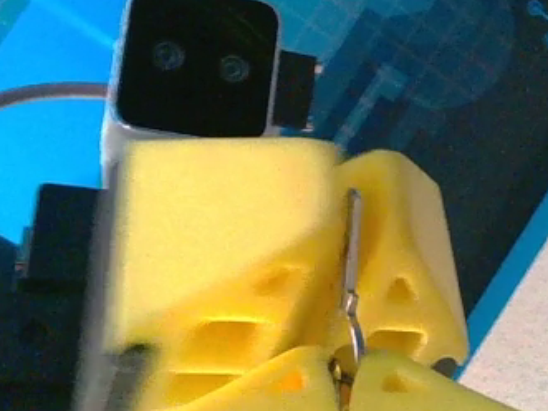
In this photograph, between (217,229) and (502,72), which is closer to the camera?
(217,229)

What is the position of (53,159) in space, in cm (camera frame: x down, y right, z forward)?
(-5.0, -23.5, 71.9)

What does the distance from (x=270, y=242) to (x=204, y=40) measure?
0.103 m

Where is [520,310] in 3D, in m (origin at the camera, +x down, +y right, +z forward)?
(0.108, 0.252, 0.654)

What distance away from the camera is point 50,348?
14.7cm

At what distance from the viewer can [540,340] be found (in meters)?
0.593

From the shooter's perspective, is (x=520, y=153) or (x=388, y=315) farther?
(x=520, y=153)

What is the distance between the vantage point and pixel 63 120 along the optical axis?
0.715m

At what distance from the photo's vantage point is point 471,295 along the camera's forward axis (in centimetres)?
77.0

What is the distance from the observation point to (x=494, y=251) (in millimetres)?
765

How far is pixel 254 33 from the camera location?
0.589ft

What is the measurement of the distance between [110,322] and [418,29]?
0.696m

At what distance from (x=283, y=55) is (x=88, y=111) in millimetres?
571

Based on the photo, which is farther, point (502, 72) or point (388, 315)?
point (502, 72)

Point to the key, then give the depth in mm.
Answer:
[350, 244], 91 mm

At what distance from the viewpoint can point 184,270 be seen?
3.63 inches

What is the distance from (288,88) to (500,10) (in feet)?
2.082

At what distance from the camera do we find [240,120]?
180 mm
